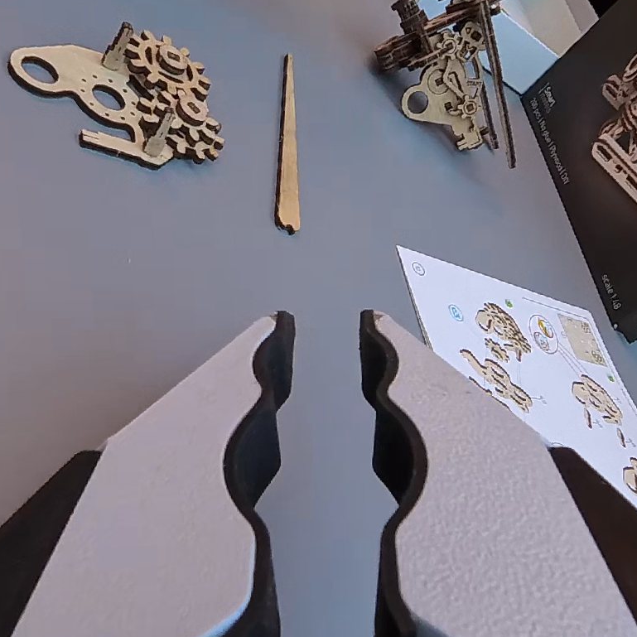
Looking at the surface at column 21, row 129 and the surface at column 89, row 54, the camera sits closer to the surface at column 21, row 129.
The depth of the surface at column 287, row 581 is sixteen centimetres.
A string stretched from the surface at column 577, row 310 to the surface at column 287, row 581 would measure twenty-four centimetres.
The segment joining the surface at column 607, row 632 and the surface at column 21, row 129 has a length of nineteen centimetres.
The range from the camera to the surface at column 607, row 632 is seven centimetres.
The z-distance from the camera to the surface at column 577, row 310 is thirty-five centimetres.
